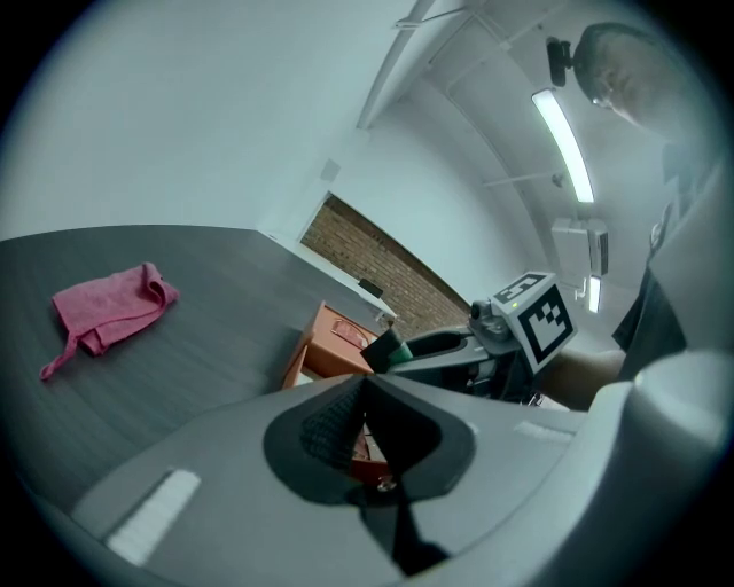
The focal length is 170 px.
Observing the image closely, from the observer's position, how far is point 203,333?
181 mm

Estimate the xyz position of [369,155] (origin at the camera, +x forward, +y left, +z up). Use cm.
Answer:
(158.9, -7.7, 146.4)

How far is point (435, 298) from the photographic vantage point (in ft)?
8.07

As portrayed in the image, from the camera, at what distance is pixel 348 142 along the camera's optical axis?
140.8cm

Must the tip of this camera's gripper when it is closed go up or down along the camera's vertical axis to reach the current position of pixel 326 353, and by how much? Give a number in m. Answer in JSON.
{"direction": "down", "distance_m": 0.028}

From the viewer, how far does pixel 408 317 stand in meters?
2.44

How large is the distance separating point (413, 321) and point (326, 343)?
7.959 ft

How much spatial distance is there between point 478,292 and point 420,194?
1792 mm

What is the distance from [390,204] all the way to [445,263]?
1068 millimetres

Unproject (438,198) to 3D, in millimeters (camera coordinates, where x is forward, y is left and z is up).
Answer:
(1901, -938, 1144)

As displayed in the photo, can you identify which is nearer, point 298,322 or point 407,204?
point 298,322

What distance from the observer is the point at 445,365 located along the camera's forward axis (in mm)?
127

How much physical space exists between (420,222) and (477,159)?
4.102ft

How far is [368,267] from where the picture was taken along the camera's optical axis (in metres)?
2.10

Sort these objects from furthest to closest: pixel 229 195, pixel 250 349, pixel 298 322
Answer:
1. pixel 229 195
2. pixel 298 322
3. pixel 250 349

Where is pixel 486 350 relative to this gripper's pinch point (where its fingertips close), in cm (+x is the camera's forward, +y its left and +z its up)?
(2.0, -10.1, 0.1)

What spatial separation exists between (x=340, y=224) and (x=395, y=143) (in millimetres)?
1131

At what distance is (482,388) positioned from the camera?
12.6cm

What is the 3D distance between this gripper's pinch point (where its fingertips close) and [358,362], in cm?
13.1

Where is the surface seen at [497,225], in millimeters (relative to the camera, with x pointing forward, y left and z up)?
(2206, -2082, 1025)

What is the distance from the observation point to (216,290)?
269mm

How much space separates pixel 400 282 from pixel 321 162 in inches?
64.55

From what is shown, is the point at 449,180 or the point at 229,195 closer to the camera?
the point at 229,195

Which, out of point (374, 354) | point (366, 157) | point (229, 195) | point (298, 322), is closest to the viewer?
point (374, 354)

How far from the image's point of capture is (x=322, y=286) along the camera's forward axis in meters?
0.79

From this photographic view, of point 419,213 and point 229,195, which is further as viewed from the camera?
point 419,213

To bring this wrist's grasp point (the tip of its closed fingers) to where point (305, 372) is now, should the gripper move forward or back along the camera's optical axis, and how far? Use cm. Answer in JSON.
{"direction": "forward", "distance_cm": 10.9}
